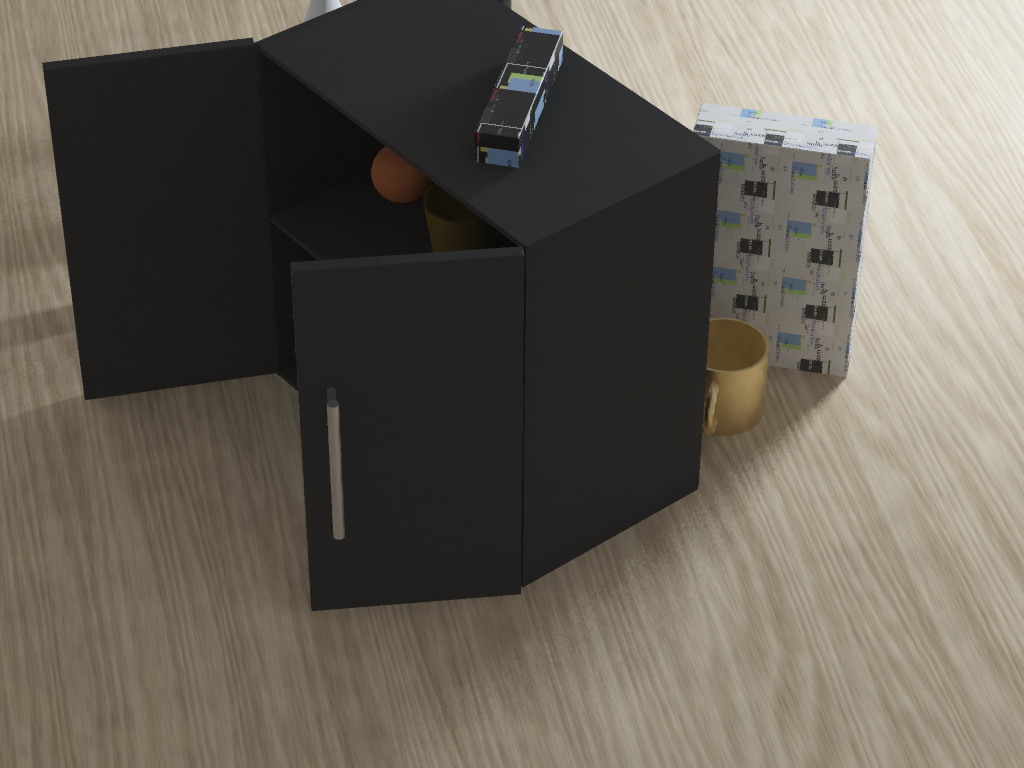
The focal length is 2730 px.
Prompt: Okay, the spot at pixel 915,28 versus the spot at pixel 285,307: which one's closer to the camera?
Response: spot at pixel 285,307

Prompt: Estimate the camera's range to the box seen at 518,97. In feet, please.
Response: 8.2

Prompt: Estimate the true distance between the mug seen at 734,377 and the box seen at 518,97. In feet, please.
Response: 1.4

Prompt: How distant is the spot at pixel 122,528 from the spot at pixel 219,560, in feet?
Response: 0.4

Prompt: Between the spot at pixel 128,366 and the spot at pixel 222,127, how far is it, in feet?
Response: 1.0

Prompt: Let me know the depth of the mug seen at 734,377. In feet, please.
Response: 9.1

